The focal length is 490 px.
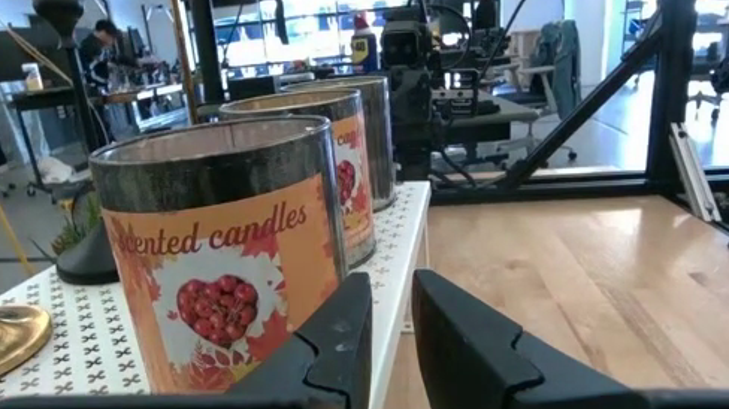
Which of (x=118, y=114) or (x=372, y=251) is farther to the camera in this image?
(x=118, y=114)

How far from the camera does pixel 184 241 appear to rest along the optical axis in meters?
0.120

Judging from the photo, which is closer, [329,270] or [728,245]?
[329,270]

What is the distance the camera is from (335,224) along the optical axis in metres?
0.150

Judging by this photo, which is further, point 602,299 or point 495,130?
point 495,130

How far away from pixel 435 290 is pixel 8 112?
182.55 inches

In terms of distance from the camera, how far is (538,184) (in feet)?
2.499

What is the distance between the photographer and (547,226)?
647 mm

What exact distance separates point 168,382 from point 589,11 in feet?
15.380

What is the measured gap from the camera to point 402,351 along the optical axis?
1.338 ft

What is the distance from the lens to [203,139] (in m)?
0.178

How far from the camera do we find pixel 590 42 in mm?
4130

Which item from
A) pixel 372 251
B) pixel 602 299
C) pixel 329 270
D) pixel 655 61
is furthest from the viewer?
pixel 655 61

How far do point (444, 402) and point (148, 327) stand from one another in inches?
3.49

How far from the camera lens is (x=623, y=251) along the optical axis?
0.557 metres

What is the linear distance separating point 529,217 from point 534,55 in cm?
377.0

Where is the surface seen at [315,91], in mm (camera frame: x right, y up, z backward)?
(-29, 67, -287)

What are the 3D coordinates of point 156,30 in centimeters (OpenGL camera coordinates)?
(-210.7, 175.6, -475.1)

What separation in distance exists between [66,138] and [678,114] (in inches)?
190.21

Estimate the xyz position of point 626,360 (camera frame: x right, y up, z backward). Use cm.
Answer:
(19.9, -11.9, -37.6)

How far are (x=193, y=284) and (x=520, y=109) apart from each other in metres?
1.135

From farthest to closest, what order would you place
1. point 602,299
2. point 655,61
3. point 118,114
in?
point 118,114, point 655,61, point 602,299

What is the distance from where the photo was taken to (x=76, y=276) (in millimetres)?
256
